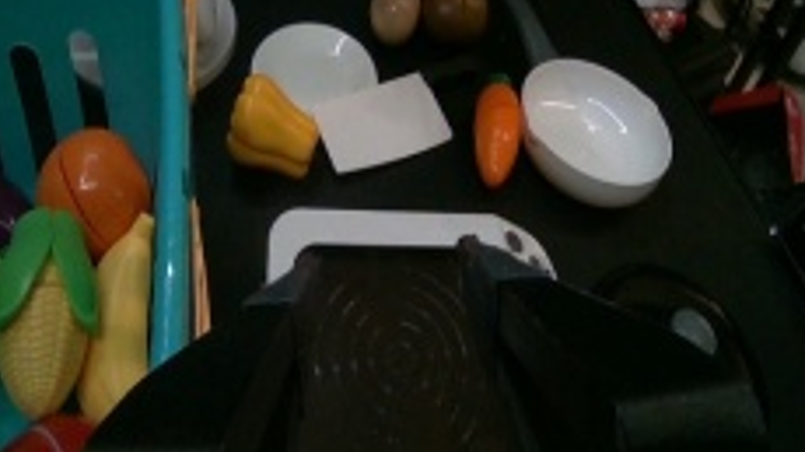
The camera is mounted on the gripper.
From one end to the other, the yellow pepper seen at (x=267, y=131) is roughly 5.8 cm.
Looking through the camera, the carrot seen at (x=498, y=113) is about 42.5 cm away.
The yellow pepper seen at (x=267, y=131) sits 36.3 cm from the camera.
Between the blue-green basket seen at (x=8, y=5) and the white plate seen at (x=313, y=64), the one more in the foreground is the blue-green basket.
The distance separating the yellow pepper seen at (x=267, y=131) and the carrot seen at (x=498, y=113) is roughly 17.8 cm.
